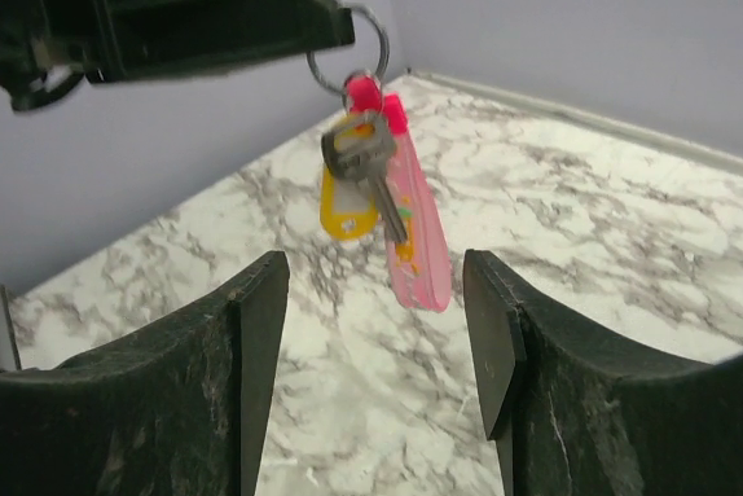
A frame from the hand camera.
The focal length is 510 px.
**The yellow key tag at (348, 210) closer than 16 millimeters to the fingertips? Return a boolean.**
False

